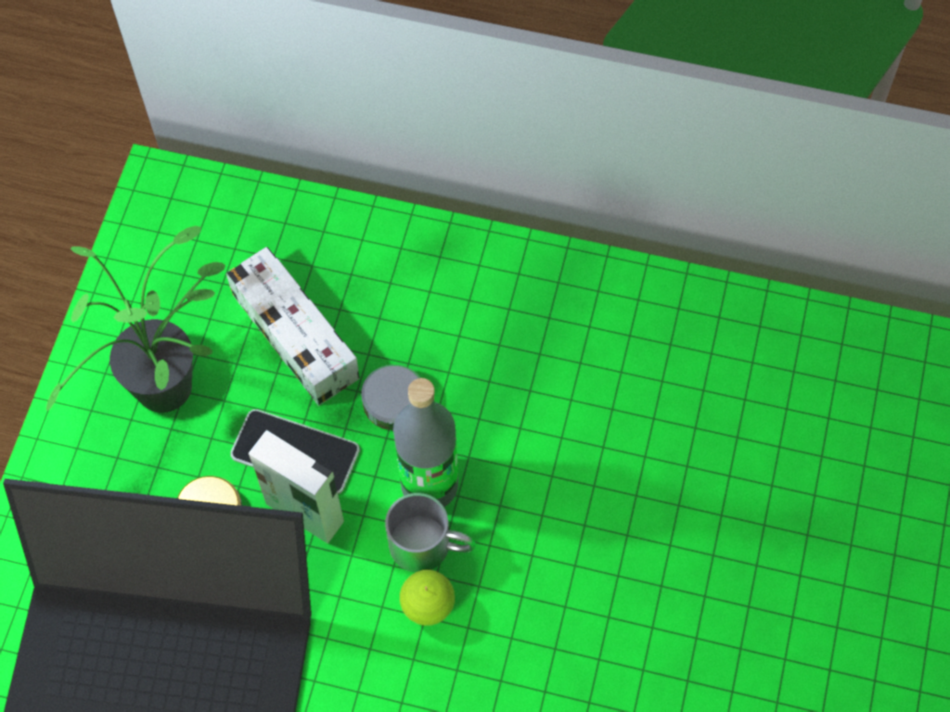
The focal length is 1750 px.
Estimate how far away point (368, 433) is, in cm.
233.9
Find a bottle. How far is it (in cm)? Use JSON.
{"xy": [427, 445], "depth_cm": 211.0}
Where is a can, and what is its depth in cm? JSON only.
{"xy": [387, 394], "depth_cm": 232.5}
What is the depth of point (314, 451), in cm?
231.9
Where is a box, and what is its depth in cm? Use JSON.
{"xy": [293, 325], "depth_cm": 233.3}
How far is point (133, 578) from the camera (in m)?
2.197
